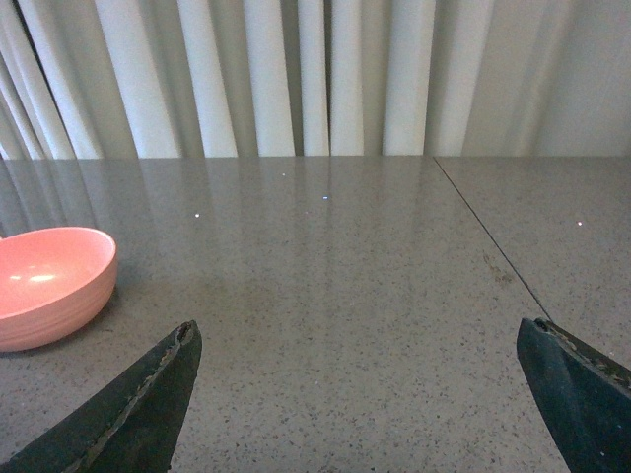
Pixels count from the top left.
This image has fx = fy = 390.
Measured point to point, the surface at 135,101 and the surface at 16,268 are 38 cm apart.
Measured point to point, the surface at 228,358 and the surface at 363,91 are 52 cm apart.
Measured point to point, the surface at 212,268 and the surface at 599,392 are 36 cm apart.
From the lens, the surface at 9,344 is about 28 cm away.
From the lens, the surface at 599,392 is about 7 cm away.
The surface at 228,358 has a depth from the camera of 29 cm.
The camera depth at the surface at 363,91 is 65 cm.
